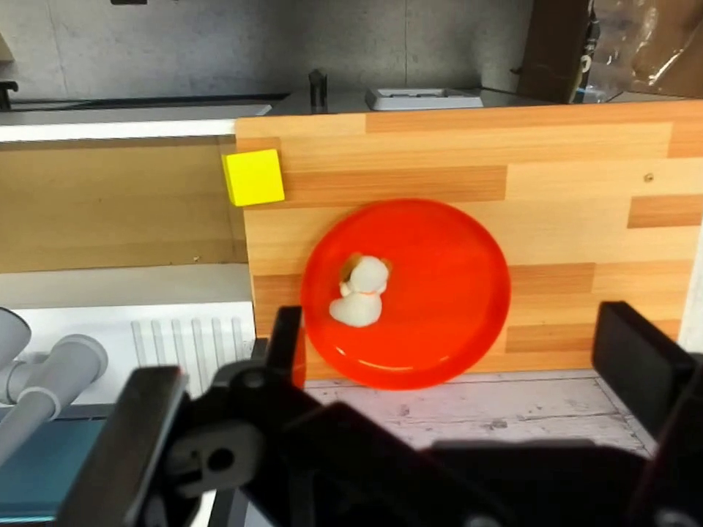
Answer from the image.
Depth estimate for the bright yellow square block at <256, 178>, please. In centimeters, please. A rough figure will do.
roughly 43 cm
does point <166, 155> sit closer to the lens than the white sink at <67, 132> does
no
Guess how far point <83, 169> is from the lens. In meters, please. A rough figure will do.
roughly 0.54 m
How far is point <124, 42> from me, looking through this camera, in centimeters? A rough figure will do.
roughly 95 cm
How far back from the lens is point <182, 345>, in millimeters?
roughly 536 mm
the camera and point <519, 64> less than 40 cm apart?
no
